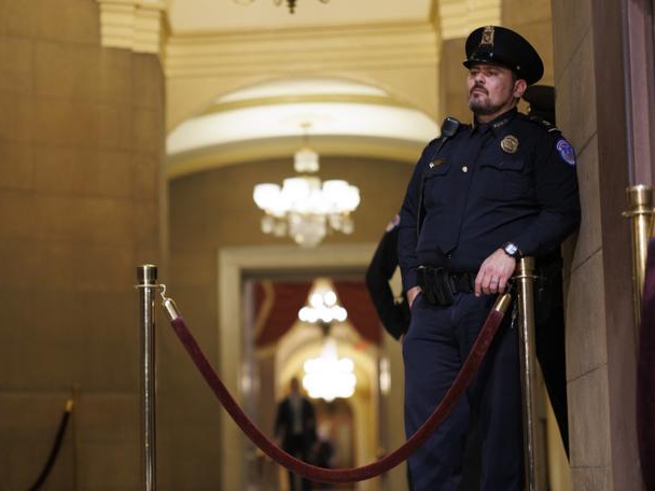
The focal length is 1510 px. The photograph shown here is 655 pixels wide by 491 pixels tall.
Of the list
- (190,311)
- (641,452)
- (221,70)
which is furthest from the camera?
(190,311)

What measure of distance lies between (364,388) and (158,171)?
3354 centimetres

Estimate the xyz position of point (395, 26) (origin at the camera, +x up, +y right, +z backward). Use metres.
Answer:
(1.82, 0.57, -12.57)

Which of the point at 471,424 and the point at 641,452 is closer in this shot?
the point at 641,452

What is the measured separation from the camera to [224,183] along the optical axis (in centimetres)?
1648

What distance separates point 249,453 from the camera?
18.3m

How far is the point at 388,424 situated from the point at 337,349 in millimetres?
20852

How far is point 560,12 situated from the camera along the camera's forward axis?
5.42m

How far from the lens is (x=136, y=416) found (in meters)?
11.0

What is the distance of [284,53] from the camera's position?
41.9 feet

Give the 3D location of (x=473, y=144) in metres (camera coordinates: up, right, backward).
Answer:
(0.35, 0.51, -5.24)

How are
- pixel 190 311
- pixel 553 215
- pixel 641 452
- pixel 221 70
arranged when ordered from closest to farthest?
pixel 641 452 < pixel 553 215 < pixel 221 70 < pixel 190 311

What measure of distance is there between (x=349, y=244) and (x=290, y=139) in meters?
1.32

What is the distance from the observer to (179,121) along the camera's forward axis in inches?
498

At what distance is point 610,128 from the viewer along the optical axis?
4448 millimetres

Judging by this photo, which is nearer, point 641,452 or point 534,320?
point 641,452

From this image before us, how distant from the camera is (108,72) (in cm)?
1133

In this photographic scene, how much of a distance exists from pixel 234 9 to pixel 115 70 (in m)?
1.31

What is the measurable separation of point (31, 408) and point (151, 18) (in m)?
3.15

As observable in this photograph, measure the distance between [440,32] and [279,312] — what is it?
1292cm

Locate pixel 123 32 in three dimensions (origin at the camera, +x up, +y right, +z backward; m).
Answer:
(1.61, -1.54, -11.41)

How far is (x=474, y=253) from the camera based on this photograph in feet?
16.6

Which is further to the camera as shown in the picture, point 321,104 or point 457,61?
point 321,104
